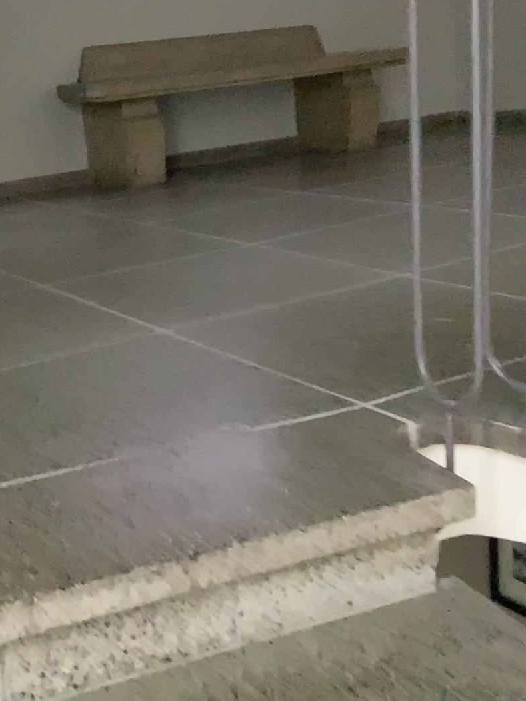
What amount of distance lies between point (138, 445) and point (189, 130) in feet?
11.4

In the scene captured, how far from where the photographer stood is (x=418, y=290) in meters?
2.41

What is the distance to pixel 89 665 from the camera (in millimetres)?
1309

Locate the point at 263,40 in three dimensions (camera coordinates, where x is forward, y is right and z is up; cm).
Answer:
(500, 0, 144)

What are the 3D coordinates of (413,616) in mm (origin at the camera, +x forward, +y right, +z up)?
(1457, 202, -358)

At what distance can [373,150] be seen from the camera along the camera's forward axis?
16.4 ft

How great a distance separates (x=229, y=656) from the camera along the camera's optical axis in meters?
1.38

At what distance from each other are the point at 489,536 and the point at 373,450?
0.29 meters

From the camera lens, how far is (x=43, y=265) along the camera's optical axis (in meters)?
3.15

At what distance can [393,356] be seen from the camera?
2.08 metres

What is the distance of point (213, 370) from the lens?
6.65 ft

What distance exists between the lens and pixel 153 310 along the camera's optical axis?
8.23ft

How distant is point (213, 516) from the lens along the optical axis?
1415 mm

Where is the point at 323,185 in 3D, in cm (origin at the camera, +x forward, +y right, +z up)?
(422, 24, 64)
